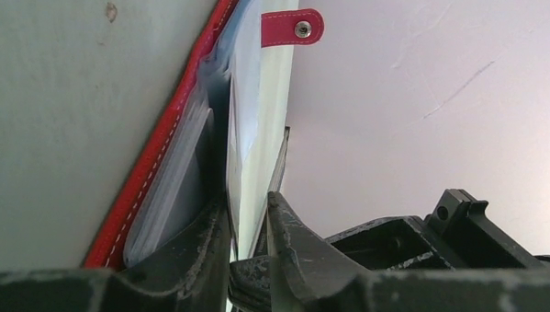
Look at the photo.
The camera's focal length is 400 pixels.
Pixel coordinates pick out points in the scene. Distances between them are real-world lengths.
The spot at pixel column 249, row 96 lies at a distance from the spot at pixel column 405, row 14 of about 521 millimeters.
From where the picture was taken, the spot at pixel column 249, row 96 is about 175 millimeters away.
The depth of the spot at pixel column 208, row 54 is 136 millimeters.
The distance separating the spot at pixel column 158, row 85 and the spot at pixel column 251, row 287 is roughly 81 millimeters.
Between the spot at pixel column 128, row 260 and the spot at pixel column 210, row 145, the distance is 53 millimeters.
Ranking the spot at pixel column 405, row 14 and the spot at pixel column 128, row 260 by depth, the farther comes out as the spot at pixel column 405, row 14.
